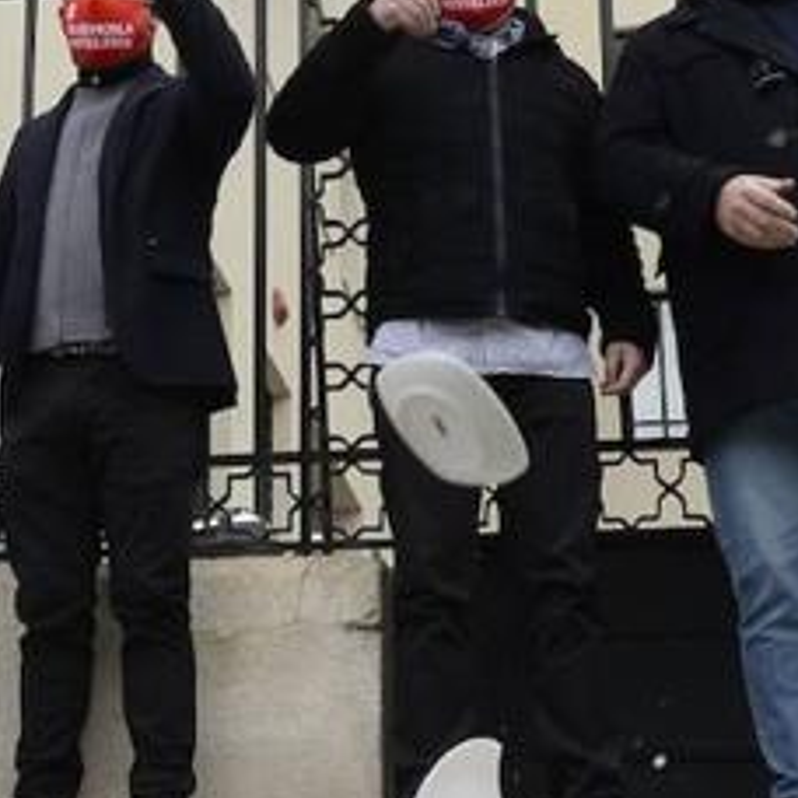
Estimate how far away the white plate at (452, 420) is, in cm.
328.3
